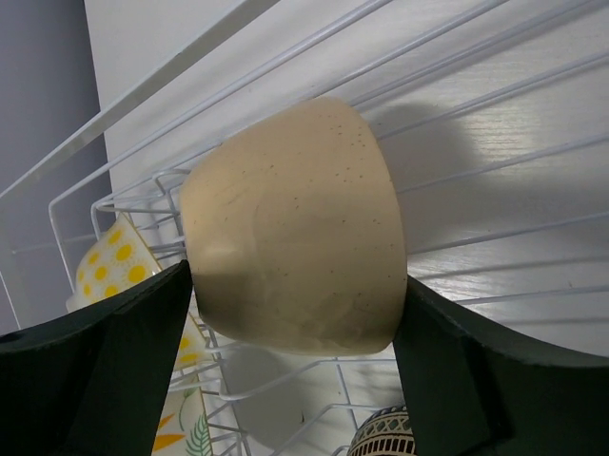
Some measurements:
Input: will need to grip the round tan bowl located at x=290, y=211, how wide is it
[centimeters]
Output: That'd be about 6.7cm.
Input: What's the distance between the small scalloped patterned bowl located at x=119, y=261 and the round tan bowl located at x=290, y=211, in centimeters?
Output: ~15.0cm
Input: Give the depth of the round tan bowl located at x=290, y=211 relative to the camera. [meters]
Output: About 0.105m from the camera.
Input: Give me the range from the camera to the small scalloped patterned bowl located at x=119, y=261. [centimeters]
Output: It's about 21.2cm away.
